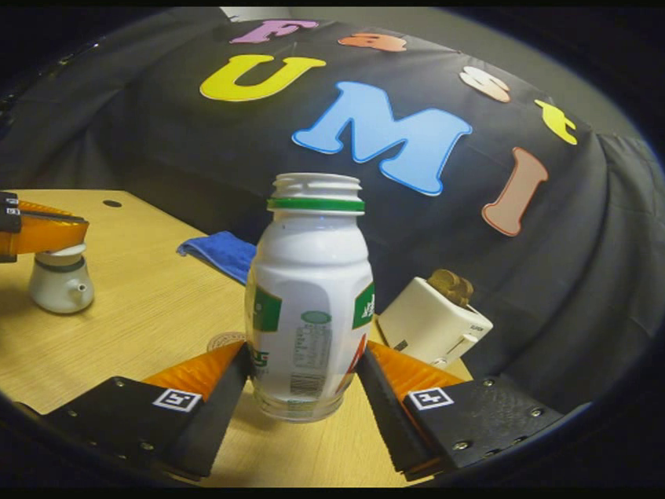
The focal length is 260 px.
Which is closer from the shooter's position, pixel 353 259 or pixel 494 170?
pixel 353 259

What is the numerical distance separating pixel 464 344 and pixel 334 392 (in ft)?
1.020

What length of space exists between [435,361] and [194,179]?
2.396 ft

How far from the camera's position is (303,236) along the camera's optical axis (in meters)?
0.098

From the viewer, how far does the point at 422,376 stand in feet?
0.324

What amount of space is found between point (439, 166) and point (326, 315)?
1.773ft

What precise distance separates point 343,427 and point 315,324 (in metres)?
0.197

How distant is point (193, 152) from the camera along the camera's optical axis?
1.956 ft

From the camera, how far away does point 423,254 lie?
56.4cm

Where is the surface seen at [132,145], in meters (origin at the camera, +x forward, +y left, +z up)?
(0.630, 0.667, 0.440)

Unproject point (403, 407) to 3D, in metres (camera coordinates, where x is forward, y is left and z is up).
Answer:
(0.075, -0.029, -0.064)

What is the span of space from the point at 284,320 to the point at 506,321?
0.696 metres

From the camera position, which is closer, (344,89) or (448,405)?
(448,405)

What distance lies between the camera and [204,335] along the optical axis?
0.792ft

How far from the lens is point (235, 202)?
1.992 feet

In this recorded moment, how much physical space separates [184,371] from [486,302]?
65.8 centimetres

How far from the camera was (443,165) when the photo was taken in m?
0.515

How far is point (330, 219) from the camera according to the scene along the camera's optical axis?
0.333 ft

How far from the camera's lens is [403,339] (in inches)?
16.11

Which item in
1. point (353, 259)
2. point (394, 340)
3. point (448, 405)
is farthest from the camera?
point (394, 340)

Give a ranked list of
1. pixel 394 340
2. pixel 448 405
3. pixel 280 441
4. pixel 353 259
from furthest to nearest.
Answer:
1. pixel 394 340
2. pixel 280 441
3. pixel 353 259
4. pixel 448 405

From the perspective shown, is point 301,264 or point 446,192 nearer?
point 301,264

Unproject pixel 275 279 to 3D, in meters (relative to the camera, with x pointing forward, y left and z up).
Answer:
(0.097, 0.021, -0.013)
